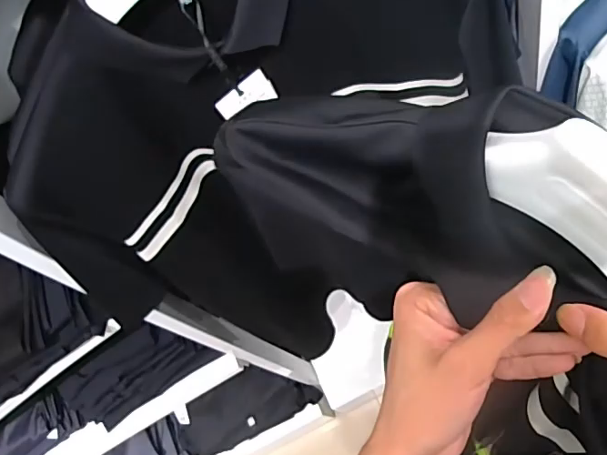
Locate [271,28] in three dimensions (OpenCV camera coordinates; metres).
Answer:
(-0.034, -0.156, 0.424)

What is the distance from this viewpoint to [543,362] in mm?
253

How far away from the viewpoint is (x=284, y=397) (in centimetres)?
133.1

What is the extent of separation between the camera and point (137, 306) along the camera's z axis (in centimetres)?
63.1

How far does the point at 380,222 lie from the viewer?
313 mm

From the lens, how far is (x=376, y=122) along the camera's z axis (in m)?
0.289

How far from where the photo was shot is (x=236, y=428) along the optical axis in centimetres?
137.3

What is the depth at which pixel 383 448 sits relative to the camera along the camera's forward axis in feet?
0.841

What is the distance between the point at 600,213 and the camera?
0.218m

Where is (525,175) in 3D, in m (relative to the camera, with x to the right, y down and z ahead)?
(0.100, -0.025, 0.241)

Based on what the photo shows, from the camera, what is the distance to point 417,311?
0.264 meters

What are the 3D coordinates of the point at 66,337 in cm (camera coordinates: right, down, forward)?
(-32.2, 12.4, 68.3)
